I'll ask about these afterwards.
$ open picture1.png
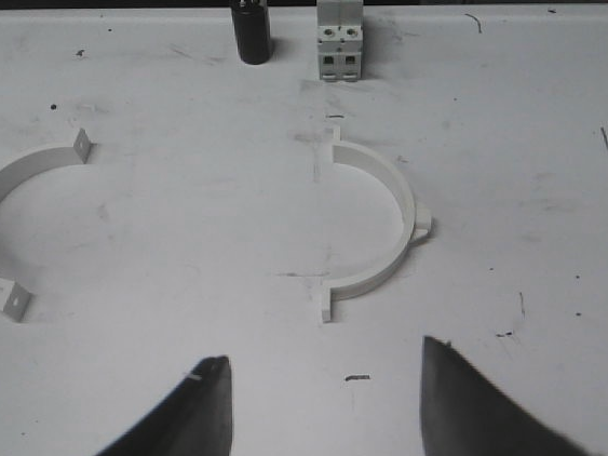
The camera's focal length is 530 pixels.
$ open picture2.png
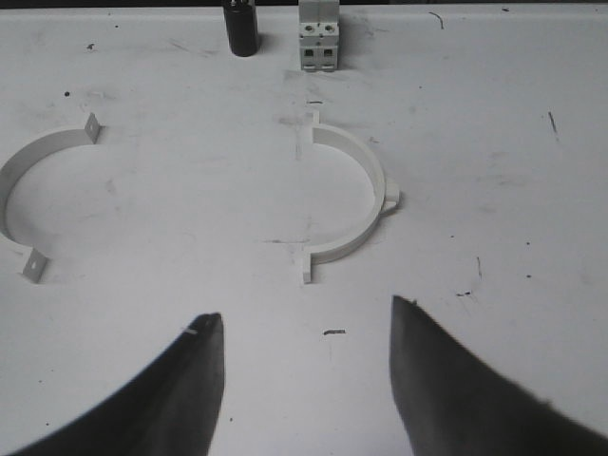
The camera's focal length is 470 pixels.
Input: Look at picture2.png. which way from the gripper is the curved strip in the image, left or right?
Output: left
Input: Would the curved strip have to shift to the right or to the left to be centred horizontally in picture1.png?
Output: right
